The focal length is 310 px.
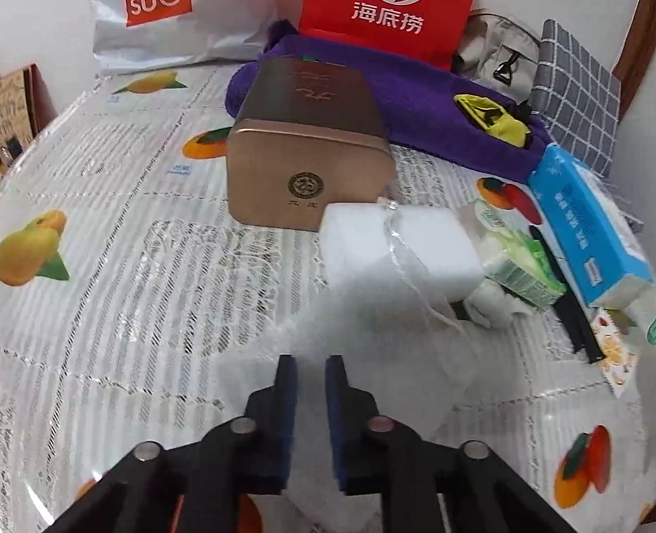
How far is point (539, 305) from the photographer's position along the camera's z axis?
0.564 feet

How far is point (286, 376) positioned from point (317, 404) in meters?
0.03

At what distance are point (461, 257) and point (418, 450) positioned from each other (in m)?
0.11

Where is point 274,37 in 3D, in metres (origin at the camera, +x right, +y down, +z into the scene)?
(-0.064, -0.302, 0.325)

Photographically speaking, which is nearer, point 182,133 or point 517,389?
point 517,389

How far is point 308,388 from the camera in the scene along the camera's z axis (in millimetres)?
122

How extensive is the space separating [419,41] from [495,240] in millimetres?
360

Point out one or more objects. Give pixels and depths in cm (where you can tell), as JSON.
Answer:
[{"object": "white block", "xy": [443, 243], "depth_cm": 15.1}, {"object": "see-through bag", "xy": [365, 329]}]

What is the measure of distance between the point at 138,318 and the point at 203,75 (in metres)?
0.30

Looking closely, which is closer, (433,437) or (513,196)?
(433,437)

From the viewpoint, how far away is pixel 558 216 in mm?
242

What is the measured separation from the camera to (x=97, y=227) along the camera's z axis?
0.498 feet

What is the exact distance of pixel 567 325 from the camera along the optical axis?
179 mm

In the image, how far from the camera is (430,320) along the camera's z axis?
14.1 centimetres

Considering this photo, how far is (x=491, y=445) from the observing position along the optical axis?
12.3 cm

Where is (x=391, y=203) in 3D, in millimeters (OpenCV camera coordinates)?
(33, -33, 158)

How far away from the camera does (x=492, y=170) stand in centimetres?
27.1

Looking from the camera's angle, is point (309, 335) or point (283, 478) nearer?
point (283, 478)
